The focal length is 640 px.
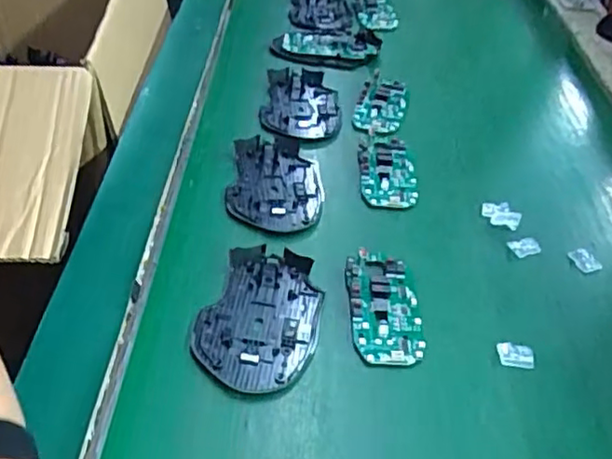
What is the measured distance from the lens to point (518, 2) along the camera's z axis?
868mm

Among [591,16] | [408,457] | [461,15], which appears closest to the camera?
[408,457]

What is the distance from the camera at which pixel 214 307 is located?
1.340 ft

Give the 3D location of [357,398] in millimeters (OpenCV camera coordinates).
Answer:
(30, 99, 370)

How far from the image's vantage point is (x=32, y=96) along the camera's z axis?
0.458 metres

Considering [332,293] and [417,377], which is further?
[332,293]

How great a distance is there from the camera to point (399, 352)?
0.393 meters

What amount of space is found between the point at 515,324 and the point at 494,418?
0.078 meters

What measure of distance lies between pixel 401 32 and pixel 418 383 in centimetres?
64.7

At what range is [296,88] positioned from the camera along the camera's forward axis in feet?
1.957

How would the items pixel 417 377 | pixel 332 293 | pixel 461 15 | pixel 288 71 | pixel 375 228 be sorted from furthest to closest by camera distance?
1. pixel 461 15
2. pixel 288 71
3. pixel 375 228
4. pixel 332 293
5. pixel 417 377

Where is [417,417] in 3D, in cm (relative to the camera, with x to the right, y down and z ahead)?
(6.4, 10.8, 36.3)

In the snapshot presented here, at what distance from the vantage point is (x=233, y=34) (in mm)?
658

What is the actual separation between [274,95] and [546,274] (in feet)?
0.915

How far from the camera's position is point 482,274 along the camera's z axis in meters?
0.452

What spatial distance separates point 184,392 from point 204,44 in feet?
1.254

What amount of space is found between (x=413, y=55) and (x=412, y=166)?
1.540 ft

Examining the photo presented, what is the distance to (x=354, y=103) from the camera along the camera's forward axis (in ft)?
1.935

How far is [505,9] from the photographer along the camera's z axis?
88.0 cm

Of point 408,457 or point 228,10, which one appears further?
point 228,10

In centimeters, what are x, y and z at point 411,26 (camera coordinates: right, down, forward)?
(14.0, -27.1, 90.6)

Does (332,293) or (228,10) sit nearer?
(332,293)

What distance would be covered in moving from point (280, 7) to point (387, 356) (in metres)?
0.438
